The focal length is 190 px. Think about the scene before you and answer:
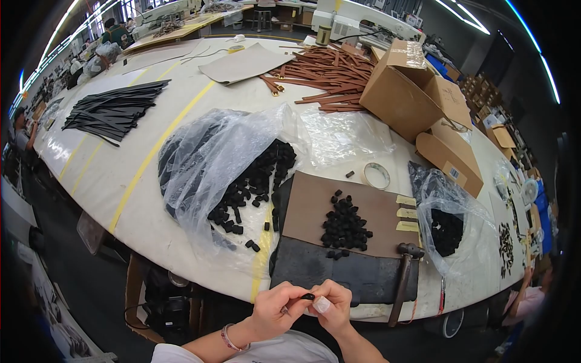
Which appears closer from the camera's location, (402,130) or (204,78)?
(402,130)

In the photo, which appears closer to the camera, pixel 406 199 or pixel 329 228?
pixel 329 228

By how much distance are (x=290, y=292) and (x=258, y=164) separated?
0.28 m

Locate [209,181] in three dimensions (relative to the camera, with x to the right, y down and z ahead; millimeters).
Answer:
(-119, -1, 273)

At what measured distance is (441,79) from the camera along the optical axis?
0.51 m

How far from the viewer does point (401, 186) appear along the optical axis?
46.6cm

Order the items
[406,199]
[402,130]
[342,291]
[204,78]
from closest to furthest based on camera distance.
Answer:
1. [342,291]
2. [406,199]
3. [402,130]
4. [204,78]

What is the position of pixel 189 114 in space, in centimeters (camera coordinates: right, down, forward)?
(-31.1, -21.9, 51.8)

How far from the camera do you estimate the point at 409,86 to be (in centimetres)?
42.6

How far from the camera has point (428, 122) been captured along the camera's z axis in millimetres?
474

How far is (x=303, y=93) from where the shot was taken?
60.8cm

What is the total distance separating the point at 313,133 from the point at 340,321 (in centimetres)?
45.8

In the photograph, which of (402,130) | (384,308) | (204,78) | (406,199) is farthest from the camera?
(204,78)

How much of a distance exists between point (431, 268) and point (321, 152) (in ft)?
1.51

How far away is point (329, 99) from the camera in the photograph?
613mm

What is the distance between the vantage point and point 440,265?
33.4cm

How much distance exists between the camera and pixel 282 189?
1.308ft

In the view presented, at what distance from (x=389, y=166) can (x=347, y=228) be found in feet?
0.82

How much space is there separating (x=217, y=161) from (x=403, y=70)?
78.7cm

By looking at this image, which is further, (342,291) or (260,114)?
(260,114)

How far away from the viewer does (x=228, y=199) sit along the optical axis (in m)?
0.38

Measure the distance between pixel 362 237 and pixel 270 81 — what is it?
605 mm

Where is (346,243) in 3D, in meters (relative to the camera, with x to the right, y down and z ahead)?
(0.120, 0.123, 0.343)
